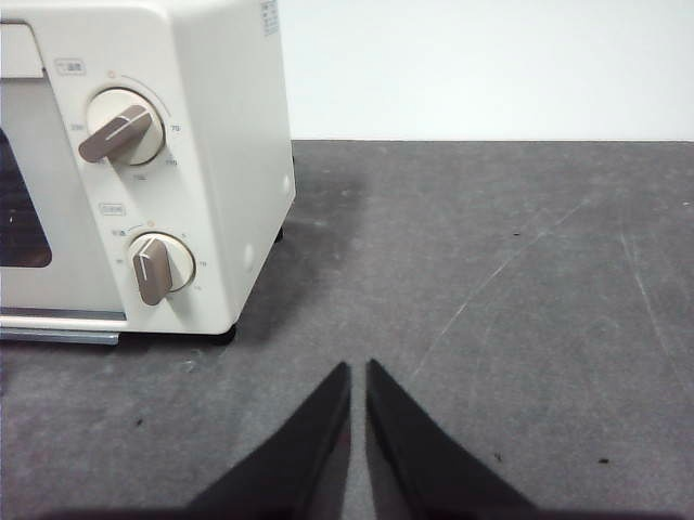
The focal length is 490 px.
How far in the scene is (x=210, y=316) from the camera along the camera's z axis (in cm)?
28.7

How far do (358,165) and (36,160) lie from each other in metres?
0.407

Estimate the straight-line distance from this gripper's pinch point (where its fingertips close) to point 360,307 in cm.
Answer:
23.8

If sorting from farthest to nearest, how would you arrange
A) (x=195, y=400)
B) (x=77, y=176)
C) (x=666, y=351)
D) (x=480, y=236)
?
1. (x=480, y=236)
2. (x=666, y=351)
3. (x=195, y=400)
4. (x=77, y=176)

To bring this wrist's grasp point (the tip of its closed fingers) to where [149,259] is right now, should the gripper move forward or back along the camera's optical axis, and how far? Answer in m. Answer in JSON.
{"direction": "forward", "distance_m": 0.127}

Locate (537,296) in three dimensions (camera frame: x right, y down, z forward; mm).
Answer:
(137, 29, 370)

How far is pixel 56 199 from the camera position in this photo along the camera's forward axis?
0.846ft

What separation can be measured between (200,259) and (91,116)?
0.281ft

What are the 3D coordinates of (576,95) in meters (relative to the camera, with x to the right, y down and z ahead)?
(0.289, -0.213, 0.643)

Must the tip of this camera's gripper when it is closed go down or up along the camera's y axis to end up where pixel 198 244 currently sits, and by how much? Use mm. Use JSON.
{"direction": "up", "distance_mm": 37}

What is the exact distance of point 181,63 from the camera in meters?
0.218

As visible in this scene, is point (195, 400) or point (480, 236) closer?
point (195, 400)

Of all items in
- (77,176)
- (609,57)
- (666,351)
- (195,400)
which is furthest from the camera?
(609,57)

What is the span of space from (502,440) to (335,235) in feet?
0.822

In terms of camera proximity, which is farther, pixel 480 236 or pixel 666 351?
pixel 480 236

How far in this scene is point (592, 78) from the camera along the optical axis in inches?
24.84

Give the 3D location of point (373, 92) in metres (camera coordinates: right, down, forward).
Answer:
(0.025, -0.228, 0.671)

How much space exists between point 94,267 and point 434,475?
262 millimetres

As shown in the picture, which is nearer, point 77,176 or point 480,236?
point 77,176

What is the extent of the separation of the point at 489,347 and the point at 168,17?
25.8 centimetres

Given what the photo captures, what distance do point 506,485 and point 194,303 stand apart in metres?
0.241

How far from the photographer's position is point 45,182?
253mm

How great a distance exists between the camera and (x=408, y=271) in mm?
402

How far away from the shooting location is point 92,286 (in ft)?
0.941

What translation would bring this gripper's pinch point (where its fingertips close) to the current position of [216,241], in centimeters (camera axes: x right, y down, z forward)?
(-7.6, -3.9, 13.9)

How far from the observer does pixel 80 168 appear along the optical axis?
24.5 cm

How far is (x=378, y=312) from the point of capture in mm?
355
